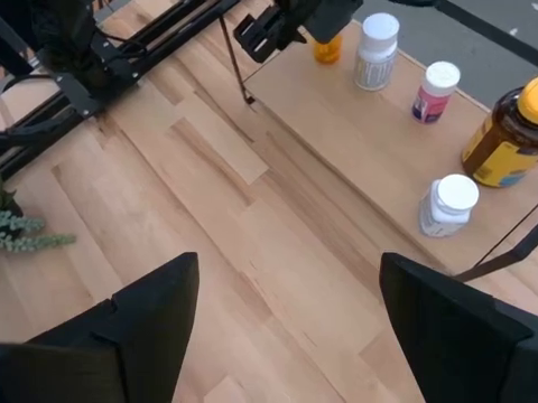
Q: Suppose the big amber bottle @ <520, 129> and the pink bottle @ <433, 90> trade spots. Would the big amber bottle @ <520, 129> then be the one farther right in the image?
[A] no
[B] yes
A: A
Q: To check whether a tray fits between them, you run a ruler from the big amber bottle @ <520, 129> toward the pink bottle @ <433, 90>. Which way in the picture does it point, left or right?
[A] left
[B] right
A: A
